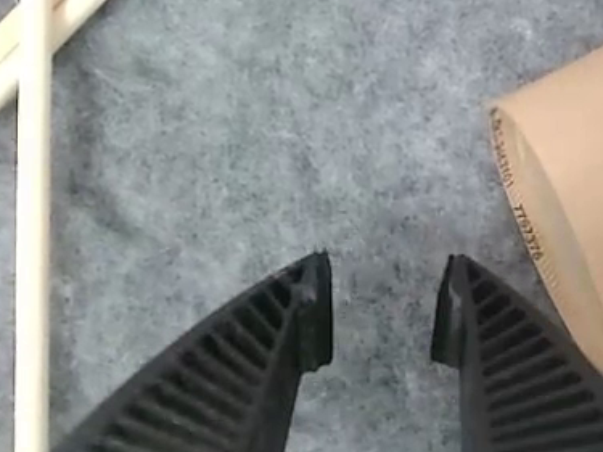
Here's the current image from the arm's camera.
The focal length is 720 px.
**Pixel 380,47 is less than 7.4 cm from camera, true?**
No.

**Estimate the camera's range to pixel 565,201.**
10.4 cm.

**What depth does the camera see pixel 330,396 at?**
15.1 cm.

